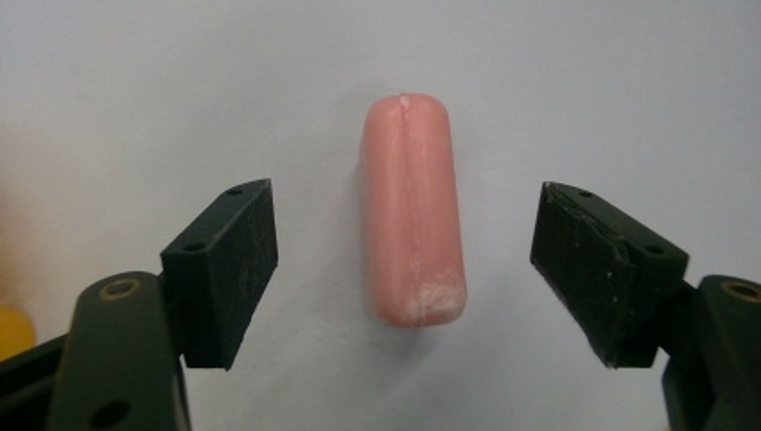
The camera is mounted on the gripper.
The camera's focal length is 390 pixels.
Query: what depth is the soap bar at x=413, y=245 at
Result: about 11.9 cm
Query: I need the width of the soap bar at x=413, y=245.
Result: about 3.0 cm
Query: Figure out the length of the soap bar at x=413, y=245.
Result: about 7.4 cm
